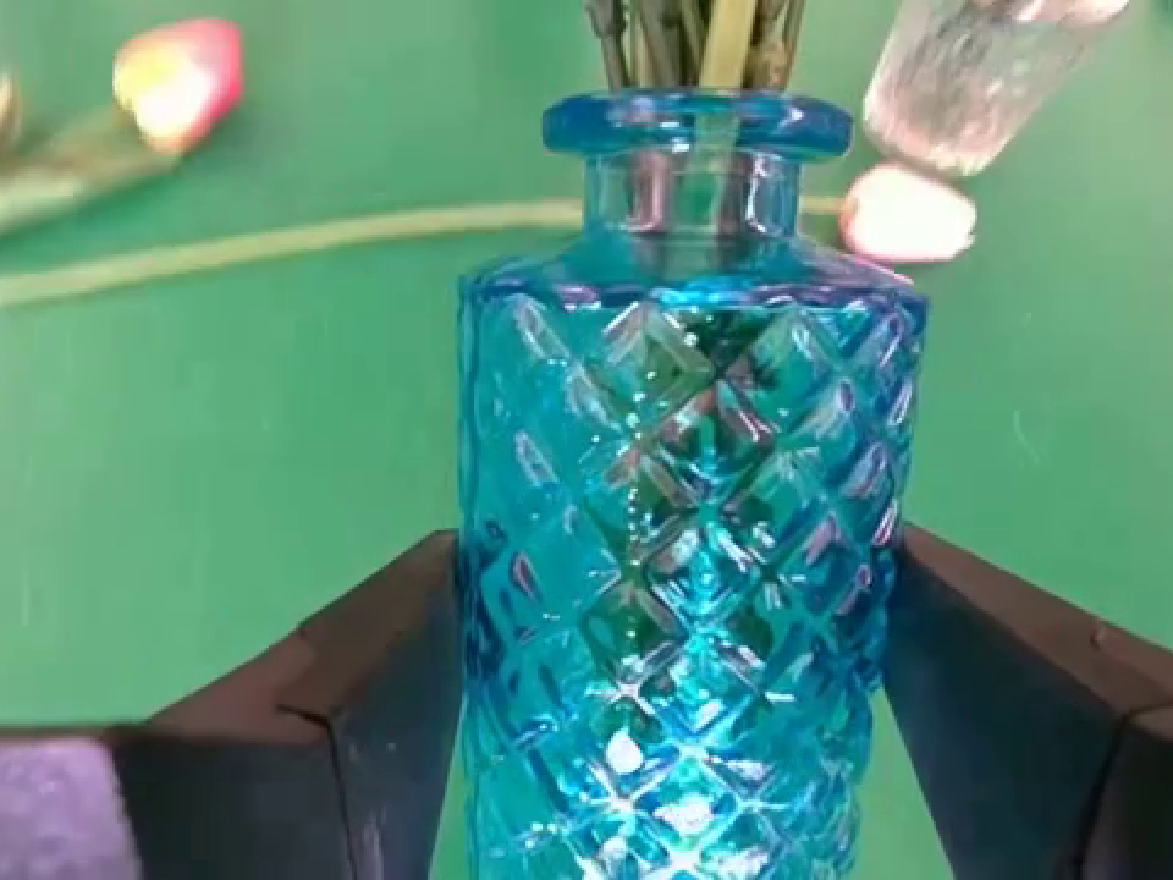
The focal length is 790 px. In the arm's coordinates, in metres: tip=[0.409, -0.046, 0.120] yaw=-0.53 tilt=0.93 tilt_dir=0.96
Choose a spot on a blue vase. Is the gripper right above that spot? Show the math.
Blue vase: at (692, 353)
Where the gripper would land: (650, 568)
Offset right in the image ≈ -0.004 m
Offset up in the image ≈ 0.005 m
Image right, in the arm's axes = (cos(yaw), sin(yaw)) = (cos(-0.53), sin(-0.53)) = (0.863, -0.506)
Image up, in the arm's axes = (-sin(yaw), cos(yaw)) = (0.506, 0.863)
Move = offset right · image right + offset up · image up = -0.004 · (0.863, -0.506) + 0.005 · (0.506, 0.863) = (-0.001, 0.006) m
Target = tip + move = (0.409, -0.046) + (-0.001, 0.006) = (0.408, -0.040) m
Distance to move = √((-0.001)² + 0.006²) = 0.006 m
Lined up (within 0.02 m)? 0.006 < 0.02, so yes
